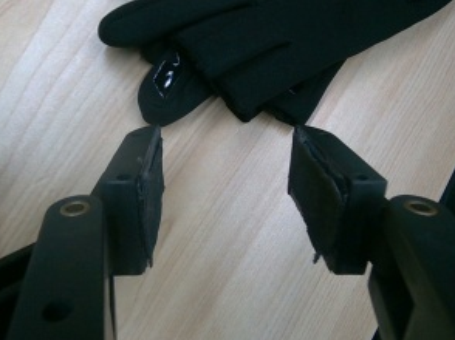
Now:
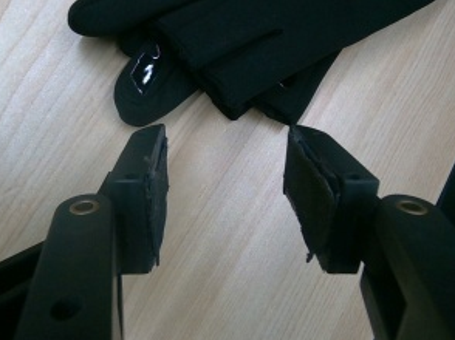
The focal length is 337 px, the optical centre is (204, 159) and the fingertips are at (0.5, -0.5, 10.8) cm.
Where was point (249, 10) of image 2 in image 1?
[261, 24]
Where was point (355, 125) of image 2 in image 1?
[358, 130]
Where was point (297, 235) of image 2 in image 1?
[303, 233]
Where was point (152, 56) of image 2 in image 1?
[173, 63]
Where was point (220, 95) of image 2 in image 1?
[232, 102]
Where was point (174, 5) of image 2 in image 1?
[192, 20]
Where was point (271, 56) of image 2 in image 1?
[280, 65]
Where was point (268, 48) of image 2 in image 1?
[278, 58]
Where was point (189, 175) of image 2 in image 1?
[203, 171]
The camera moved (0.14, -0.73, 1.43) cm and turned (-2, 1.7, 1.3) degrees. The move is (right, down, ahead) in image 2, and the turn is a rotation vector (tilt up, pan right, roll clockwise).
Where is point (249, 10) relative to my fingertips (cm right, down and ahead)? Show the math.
Same point in image 1: (261, 24)
Lens distortion: small
Corrected for the turn = (261, 24) rotated by (2, -1.7, -1.3) degrees = (248, 10)
Shift in x = 248 - 249 = -1 px, too small to triangulate
Estimated depth ≈ 16.7 cm
Right of the camera = (x - centre x) * depth / focal length = (249 - 204) * 16.7 / 337 = 2.2 cm
Down from the camera = (y - centre y) * depth / focal length = (10 - 159) * 16.7 / 337 = -7.4 cm
From the fingertips = (right, down, depth) - fingertips = (2.2, -7.4, 16.7) - (0.5, -0.5, 10.8) = (1.7, -6.9, 5.9) cm
Would the fingertips close on that exact spot? no
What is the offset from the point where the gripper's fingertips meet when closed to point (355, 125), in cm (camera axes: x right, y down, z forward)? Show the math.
Same point in image 1: (358, 130)
Lens distortion: small
Corrected for the turn = (358, 130) rotated by (2, -1.7, -1.3) degrees = (346, 115)
Shift in y = 115 - 125 = -10 px
Pixels from centre = 115 - 159 = -44 px
Depth = (focal length * move down - pixels from centre * move ahead) / shift = (337 * (-0.73) - (-44) * 1.43) / (-10) = (-246.01 - (-62.92)) / (-10) = -183.09 / (-10) = 18.3 cm
Right of the camera = (x - centre x) * depth / focal length = (355 - 204) * 18.3 / 337 = 8.2 cm
Down from the camera = (y - centre y) * depth / focal length = (125 - 159) * 18.3 / 337 = -1.8 cm
From the fingertips = (right, down, depth) - fingertips = (8.2, -1.8, 18.3) - (0.5, -0.5, 10.8) = (7.7, -1.3, 7.5) cm
Would the fingertips close on that exact spot? no
